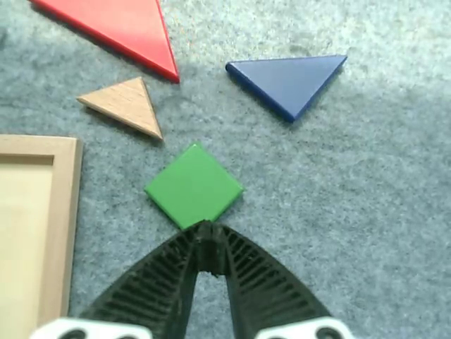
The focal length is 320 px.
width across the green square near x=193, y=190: 0.035 m
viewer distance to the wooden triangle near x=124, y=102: 0.161 m
